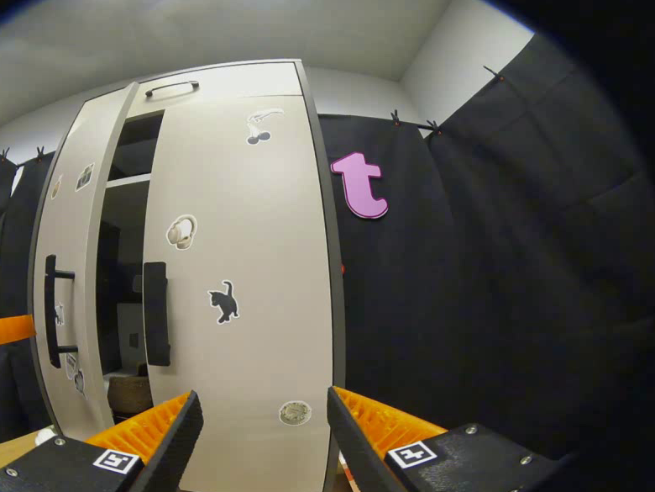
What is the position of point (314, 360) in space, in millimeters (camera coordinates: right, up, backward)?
(-10, -168, -322)

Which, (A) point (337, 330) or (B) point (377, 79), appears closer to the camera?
(A) point (337, 330)

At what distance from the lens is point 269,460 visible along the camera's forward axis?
267mm

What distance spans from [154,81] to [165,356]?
64.0 centimetres

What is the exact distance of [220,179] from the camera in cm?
35.9

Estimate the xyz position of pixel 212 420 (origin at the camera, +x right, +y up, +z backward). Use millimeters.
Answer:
(-141, -275, -270)

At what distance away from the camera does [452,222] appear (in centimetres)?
95.3

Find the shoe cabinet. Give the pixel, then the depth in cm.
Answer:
(223,82), 42.3 cm

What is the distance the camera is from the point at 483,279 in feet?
2.72

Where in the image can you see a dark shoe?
[127, 392]

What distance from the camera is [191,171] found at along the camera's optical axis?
35.4 centimetres

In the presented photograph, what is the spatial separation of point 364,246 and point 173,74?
2.514 feet

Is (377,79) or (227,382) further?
(377,79)

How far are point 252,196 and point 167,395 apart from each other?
0.35 m

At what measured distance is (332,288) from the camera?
351 millimetres

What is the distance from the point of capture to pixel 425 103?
5.330ft

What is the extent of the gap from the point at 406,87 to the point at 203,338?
7.708ft

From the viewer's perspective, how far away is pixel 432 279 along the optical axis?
866mm

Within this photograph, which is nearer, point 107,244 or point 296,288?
point 296,288
